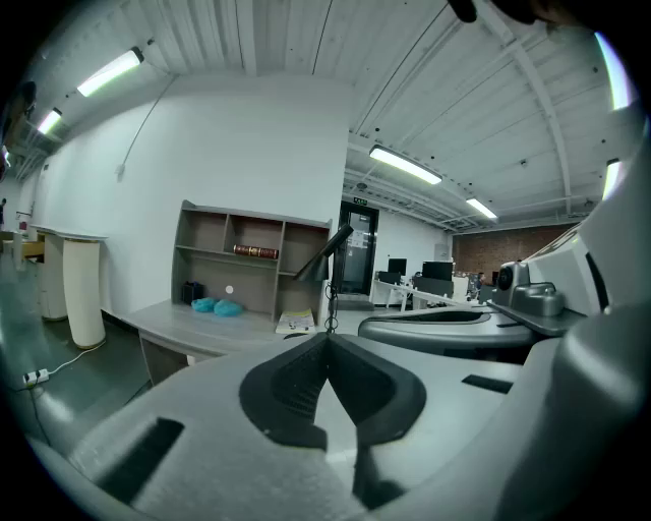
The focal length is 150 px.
From where this photo was taken, how far away is the spot at (224, 314)? Use a full sentence.
Answer: Judging by eye, the spot at (224, 314) is 70.8 cm from the camera.
From where this photo was taken, how far away is the small red book at (254, 252)? Use a full sentence.
Answer: Judging by eye, the small red book at (254, 252) is 72.1 cm from the camera.
From where this photo was taken, how far away is the spot at (343, 206)? Use a full sentence.
Answer: Judging by eye, the spot at (343, 206) is 366.6 cm from the camera.
From where this photo was taken, how far away is the spot at (293, 160)? Use a full sentence.
Answer: Judging by eye, the spot at (293, 160) is 95.2 cm from the camera.
